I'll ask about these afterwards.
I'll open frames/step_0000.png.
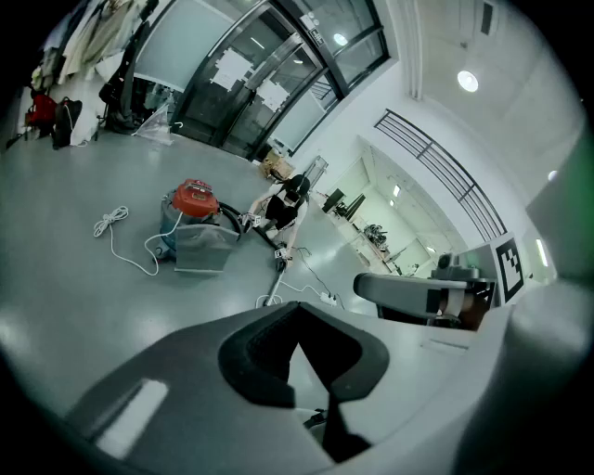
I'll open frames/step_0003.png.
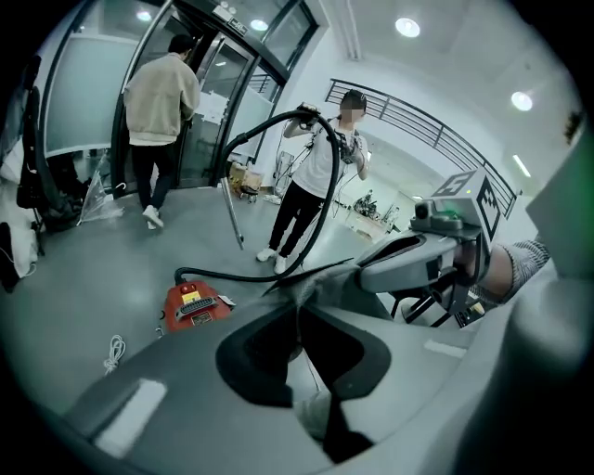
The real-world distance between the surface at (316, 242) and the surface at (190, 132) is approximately 2.65 m.
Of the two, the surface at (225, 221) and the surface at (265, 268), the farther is the surface at (225, 221).
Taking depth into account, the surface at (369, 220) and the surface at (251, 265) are 3.50 m apart.
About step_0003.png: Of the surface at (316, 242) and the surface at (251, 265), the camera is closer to the surface at (251, 265).
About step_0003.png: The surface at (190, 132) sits 1.50 m from the camera.
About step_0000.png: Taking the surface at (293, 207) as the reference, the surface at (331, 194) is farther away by 3.93 m.
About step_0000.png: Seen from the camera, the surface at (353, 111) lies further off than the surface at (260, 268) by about 1.58 m.
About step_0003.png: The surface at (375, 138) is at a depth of 2.96 m.
